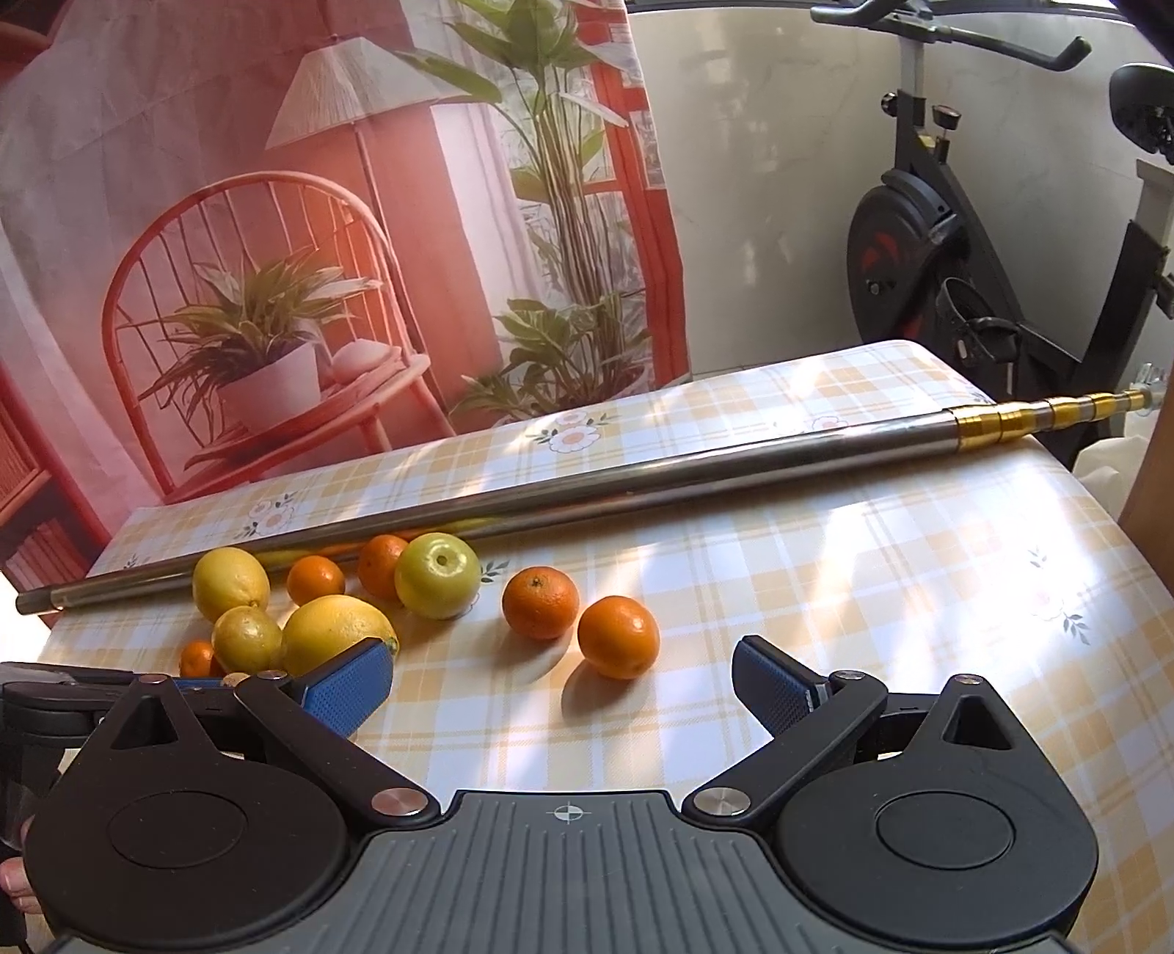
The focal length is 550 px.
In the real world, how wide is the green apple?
1.8 inches

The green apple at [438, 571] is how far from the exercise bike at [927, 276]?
39.7 inches

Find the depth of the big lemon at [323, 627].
9.6 inches

